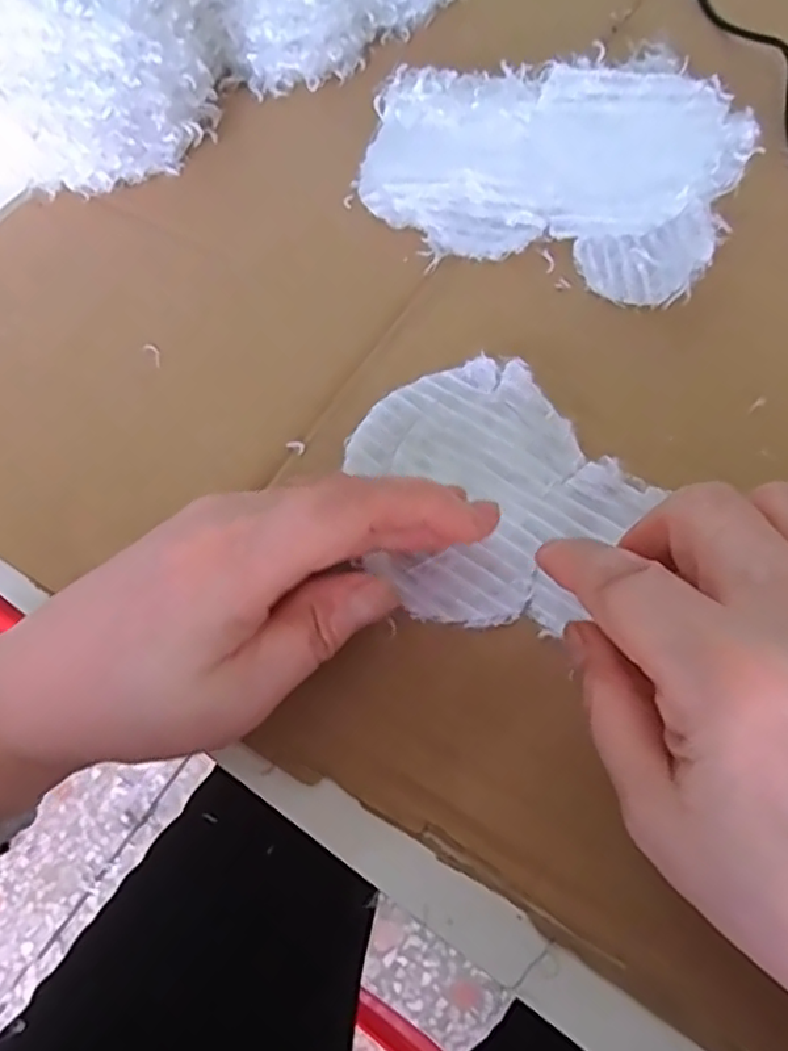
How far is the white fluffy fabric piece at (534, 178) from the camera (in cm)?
33.0
